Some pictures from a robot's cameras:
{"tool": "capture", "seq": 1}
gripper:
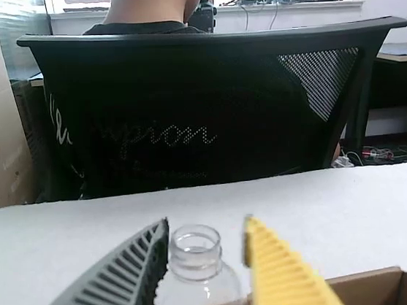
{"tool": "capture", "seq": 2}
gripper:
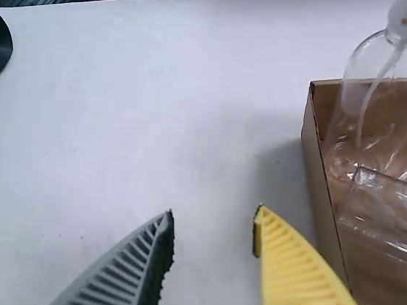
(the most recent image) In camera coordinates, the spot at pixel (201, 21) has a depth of 39.4 centimeters.
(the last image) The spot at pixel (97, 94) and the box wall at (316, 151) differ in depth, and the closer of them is the box wall at (316, 151).
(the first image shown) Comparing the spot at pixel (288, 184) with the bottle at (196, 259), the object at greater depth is the spot at pixel (288, 184).
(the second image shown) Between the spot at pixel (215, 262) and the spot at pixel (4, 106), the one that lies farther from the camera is the spot at pixel (4, 106).
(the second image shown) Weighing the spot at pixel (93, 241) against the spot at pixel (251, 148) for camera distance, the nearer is the spot at pixel (93, 241).
